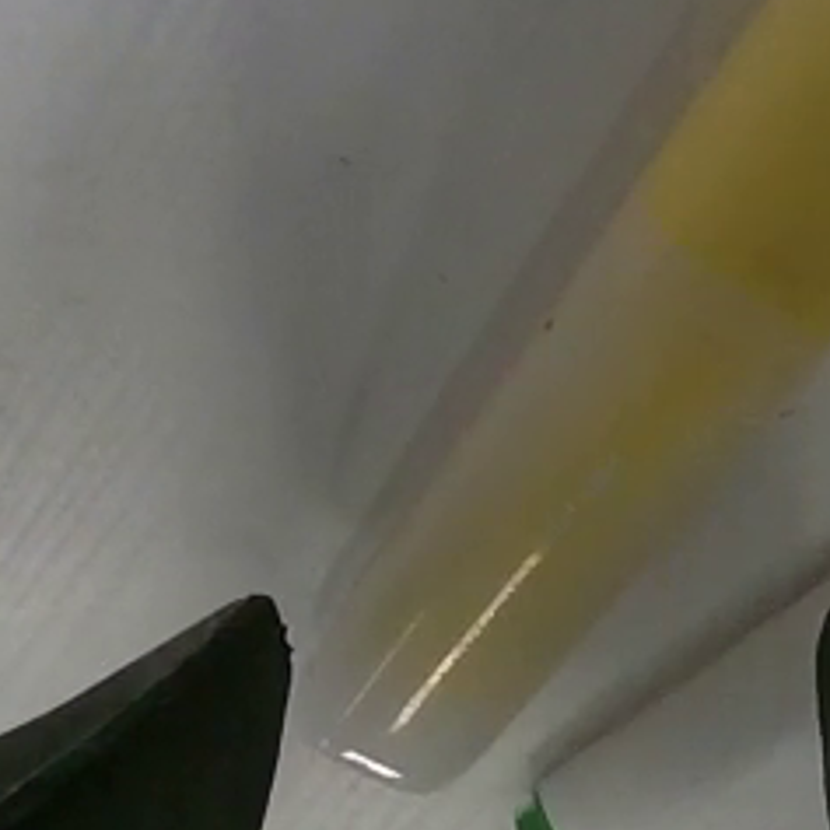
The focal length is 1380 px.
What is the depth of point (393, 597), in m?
0.157
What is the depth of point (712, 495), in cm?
15.4
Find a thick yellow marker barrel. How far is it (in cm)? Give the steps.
Location: (747, 295)
Edge pixels: (600, 232), (794, 393)
Span in the image = √((794 - 600)² + (393 - 232)²) = 252 px
True span ≈ 2.4 cm
Depth = focal length × true span / span in the image = 1380 × 2.4 / 252 = 13.1 cm
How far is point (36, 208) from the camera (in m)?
0.139
